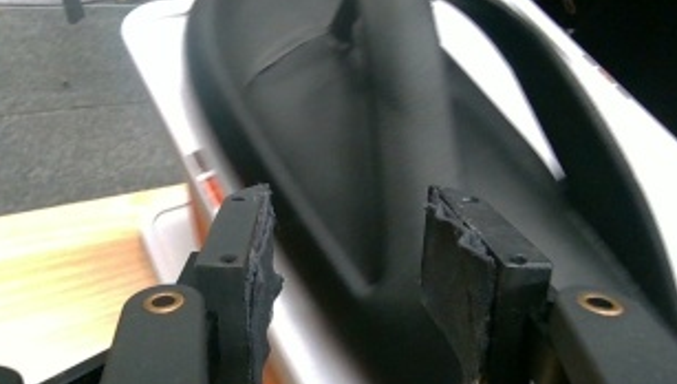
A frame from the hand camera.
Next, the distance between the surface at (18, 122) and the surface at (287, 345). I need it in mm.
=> about 1179mm
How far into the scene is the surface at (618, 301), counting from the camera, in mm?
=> about 74mm
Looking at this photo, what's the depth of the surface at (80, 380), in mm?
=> about 65mm
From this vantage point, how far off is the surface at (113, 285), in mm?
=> about 300mm
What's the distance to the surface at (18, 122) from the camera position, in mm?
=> about 1051mm
